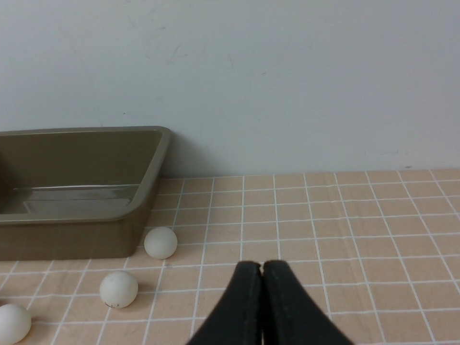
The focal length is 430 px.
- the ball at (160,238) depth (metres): 0.53
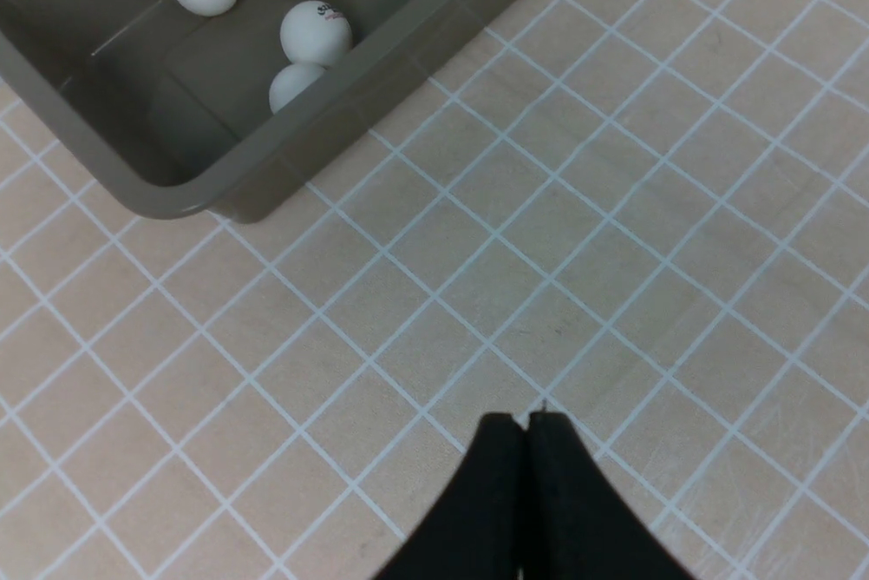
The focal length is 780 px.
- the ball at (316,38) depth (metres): 0.43
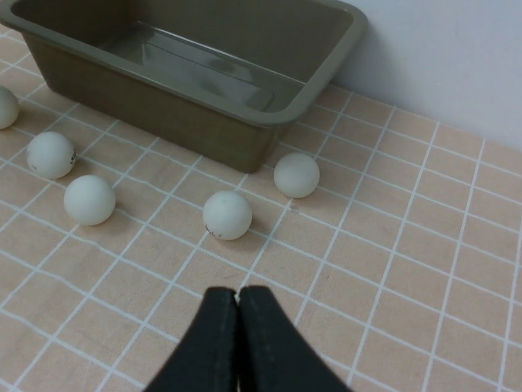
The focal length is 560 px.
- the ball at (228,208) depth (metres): 0.44
